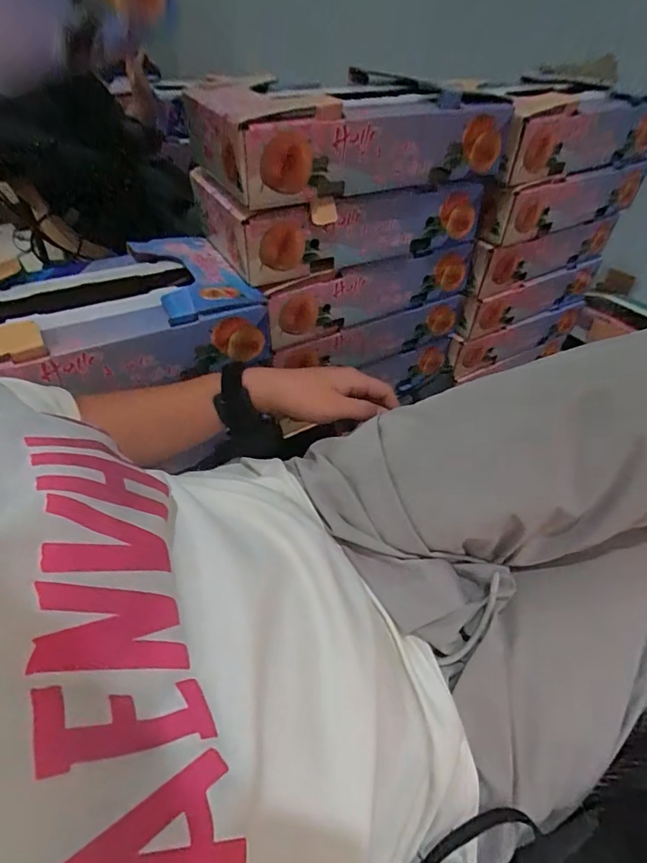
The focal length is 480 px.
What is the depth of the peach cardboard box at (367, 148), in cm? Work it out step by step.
Edge pixels: (191, 146), (503, 150)
Actual size ≈ 44.5 cm
Size in pixels = √((503 - 191)² + (150 - 146)²) = 312 px
Depth = focal length · actual size / size in pixels = 480 · 44.5 / 312 = 68.5 cm
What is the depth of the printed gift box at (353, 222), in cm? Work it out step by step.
Edge pixels: (202, 218), (476, 231)
Actual size ≈ 42.4 cm
Size in pixels = √((476 - 202)² + (231 - 218)²) = 274 px
Depth = focal length · actual size / size in pixels = 480 · 42.4 / 274 = 74.3 cm
